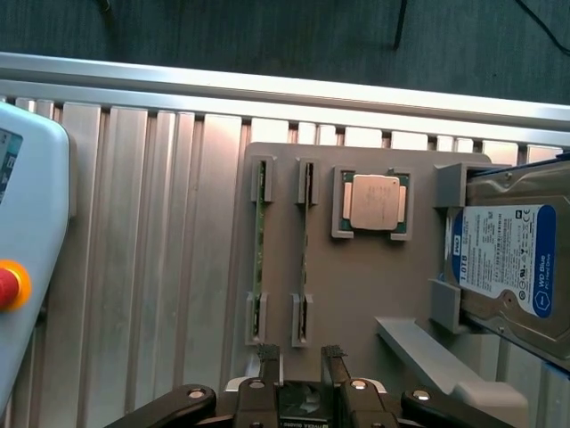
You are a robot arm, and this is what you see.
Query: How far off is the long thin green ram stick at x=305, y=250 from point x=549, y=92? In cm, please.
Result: Approx. 133.1 centimeters.
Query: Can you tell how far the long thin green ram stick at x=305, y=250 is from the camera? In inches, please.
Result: Approx. 10.9 inches.
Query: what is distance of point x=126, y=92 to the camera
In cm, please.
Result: Approx. 29.4 centimeters.
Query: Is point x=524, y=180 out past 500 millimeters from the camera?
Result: Nope.
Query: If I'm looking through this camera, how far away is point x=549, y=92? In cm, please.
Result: Approx. 117.1 centimeters.
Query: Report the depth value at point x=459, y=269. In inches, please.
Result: Approx. 10.3 inches.
